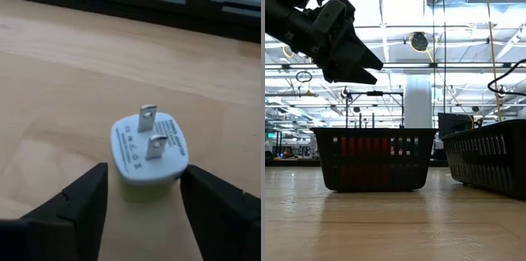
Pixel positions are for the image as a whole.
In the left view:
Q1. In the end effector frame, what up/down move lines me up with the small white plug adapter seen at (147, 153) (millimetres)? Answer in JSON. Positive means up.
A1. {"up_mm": 18}

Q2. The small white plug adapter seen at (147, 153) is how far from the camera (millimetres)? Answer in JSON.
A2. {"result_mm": 85}

